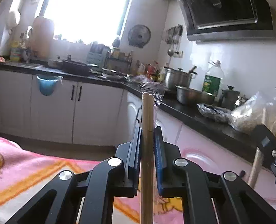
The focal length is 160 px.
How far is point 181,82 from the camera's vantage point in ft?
3.922

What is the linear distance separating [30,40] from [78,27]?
616mm

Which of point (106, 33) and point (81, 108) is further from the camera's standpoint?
point (106, 33)

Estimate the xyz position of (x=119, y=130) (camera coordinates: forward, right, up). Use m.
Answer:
(1.447, -0.171, -0.169)

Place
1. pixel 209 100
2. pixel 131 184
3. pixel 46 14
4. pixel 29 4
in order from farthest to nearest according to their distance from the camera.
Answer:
pixel 46 14, pixel 29 4, pixel 209 100, pixel 131 184

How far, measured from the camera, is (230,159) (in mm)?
450

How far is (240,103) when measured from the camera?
2.534ft

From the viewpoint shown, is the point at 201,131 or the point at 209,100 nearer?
the point at 201,131

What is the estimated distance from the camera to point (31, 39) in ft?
4.190

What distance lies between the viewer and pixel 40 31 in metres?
1.346

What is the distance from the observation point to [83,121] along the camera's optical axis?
53.57 inches

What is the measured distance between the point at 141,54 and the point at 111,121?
0.978 m

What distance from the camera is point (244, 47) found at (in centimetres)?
89.2

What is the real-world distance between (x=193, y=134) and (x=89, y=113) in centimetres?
98.3

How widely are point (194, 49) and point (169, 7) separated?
0.963 metres

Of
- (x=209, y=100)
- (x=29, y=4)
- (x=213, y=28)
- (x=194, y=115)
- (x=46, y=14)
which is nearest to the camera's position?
(x=194, y=115)

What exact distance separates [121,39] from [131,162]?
6.350 feet

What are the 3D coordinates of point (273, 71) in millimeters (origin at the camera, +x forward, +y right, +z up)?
(697, 845, 227)

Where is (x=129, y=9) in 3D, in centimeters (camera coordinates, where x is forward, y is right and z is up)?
(170.1, -13.0, 128.9)

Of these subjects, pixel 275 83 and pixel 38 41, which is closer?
pixel 275 83

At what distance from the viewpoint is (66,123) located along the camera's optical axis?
1.300m

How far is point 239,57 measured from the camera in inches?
36.89

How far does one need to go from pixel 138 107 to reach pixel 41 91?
784 mm
